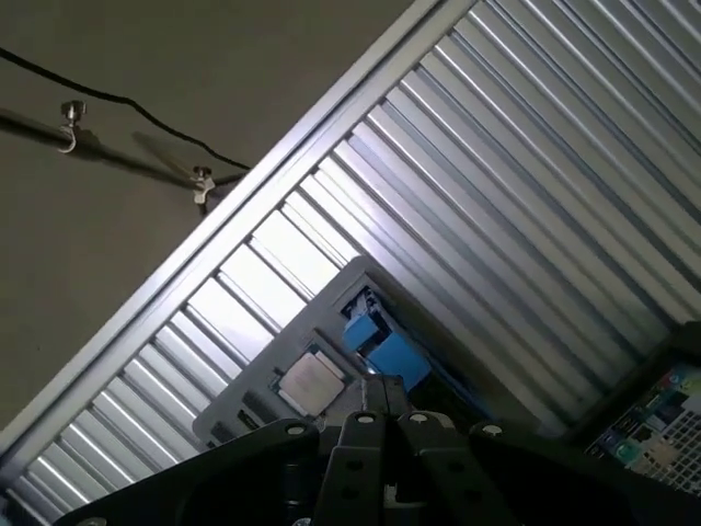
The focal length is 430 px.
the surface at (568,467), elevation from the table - 10.8 in
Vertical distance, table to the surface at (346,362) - 0.7 in
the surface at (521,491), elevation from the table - 10.5 in
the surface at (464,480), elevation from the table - 11.1 in
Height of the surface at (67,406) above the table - 0.0 in
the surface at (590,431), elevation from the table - 0.6 in
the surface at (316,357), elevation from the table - 0.8 in
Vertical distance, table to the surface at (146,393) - 0.0 in
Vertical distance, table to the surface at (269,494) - 10.3 in
